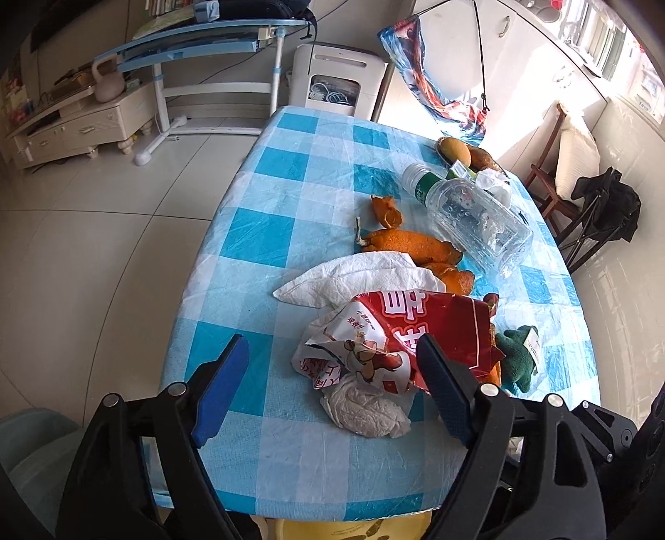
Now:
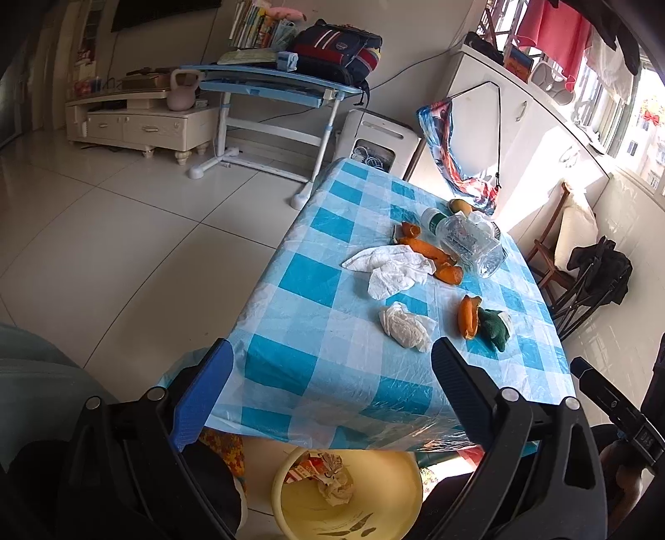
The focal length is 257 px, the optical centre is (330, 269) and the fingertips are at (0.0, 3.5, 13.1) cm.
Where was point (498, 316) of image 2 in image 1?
[524, 345]
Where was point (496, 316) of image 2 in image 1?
[521, 347]
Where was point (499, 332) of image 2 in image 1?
[525, 372]
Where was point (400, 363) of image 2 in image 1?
[376, 476]
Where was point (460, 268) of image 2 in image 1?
[470, 273]
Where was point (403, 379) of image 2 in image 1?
[382, 497]
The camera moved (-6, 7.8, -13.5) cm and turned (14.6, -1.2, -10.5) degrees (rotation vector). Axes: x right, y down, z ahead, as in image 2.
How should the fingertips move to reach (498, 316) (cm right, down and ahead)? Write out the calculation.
Same point in image 1: (524, 345)
Lens distortion: too large to triangulate
Depth by eye ≈ 27.5 cm
Right of the camera ≈ 21.5 cm
Down from the camera ≈ 6.0 cm
From the fingertips = (right, down, depth) − fingertips = (21.5, 6.0, 27.5) − (0.0, 3.5, 13.1) = (21.5, 2.5, 14.4) cm
Would the fingertips close on that exact spot? no
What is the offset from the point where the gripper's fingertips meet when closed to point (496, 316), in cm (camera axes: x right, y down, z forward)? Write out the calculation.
Same point in image 1: (521, 347)
Lens distortion: too large to triangulate
Depth by eye ≈ 27.4 cm
Right of the camera ≈ 21.1 cm
Down from the camera ≈ 6.0 cm
From the fingertips = (right, down, depth) − fingertips = (21.1, 6.0, 27.4) − (0.0, 3.5, 13.1) = (21.1, 2.5, 14.3) cm
Would the fingertips close on that exact spot? no
